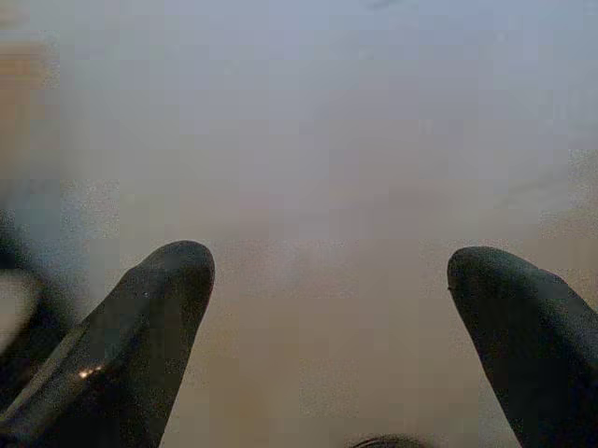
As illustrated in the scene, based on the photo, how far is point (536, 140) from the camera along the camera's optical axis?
311 millimetres

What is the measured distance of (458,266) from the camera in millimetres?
98

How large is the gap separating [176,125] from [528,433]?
289 millimetres

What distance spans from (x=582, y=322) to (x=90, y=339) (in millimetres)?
82

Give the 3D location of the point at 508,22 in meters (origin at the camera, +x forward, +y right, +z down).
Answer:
(0.259, 0.143, -0.139)

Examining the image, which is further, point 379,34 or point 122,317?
point 379,34

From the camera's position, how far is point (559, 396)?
0.210 ft

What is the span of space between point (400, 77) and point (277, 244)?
0.185 m

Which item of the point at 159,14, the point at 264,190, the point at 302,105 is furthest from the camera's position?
the point at 264,190

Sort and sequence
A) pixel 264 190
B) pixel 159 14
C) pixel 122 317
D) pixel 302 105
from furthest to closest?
pixel 264 190
pixel 302 105
pixel 159 14
pixel 122 317

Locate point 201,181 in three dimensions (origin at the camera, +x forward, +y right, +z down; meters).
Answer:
(0.327, -0.085, -0.038)

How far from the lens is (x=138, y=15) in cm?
24.8

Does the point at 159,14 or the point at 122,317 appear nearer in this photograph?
the point at 122,317

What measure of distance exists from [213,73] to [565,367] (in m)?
0.273

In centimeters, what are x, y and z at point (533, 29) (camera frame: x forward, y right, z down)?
(26.2, 16.2, -13.6)

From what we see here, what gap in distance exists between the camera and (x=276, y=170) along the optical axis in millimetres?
325

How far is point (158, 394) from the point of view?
0.073m

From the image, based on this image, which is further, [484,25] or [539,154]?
[539,154]

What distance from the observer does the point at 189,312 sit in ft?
0.283

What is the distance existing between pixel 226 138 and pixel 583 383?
28.3 cm

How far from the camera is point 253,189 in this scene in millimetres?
335

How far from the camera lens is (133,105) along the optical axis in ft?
0.933

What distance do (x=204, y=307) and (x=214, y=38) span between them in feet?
0.736
